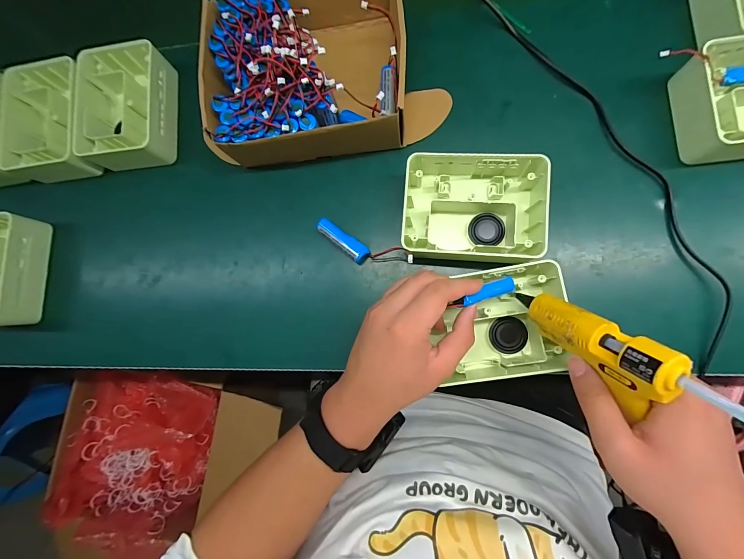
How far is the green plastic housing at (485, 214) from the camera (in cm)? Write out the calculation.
Edge pixels: (403, 207), (549, 207)
Real size ≈ 15.7 cm
Apparent size = 549 - 403 = 146 px
Focal length ≈ 330 px
Depth = focal length * real size / apparent size = 330 * 15.7 / 146 = 35.5 cm
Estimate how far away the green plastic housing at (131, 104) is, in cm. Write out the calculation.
Edge pixels: (125, 42), (125, 170)
Real size ≈ 16.5 cm
Apparent size = 170 - 42 = 128 px
Depth = focal length * real size / apparent size = 330 * 16.5 / 128 = 42.5 cm
